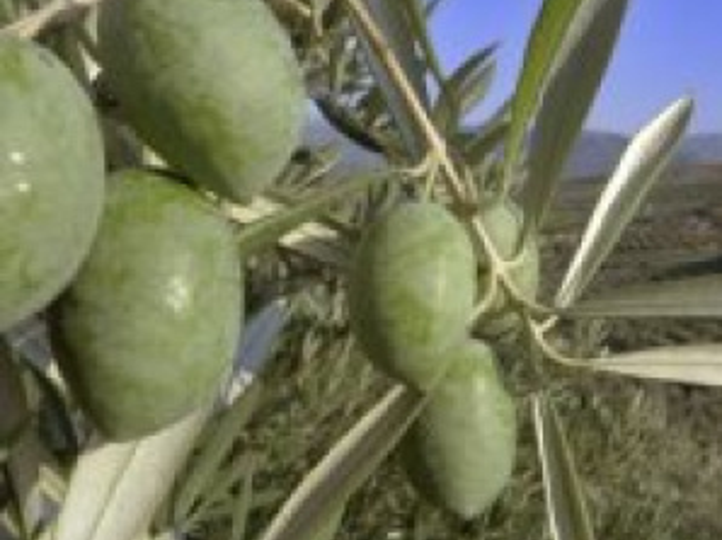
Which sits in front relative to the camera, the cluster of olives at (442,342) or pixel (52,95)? pixel (52,95)
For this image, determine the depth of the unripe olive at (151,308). 28.4 cm
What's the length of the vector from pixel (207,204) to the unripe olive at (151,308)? 1.5 cm
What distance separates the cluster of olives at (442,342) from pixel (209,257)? 4.0 cm
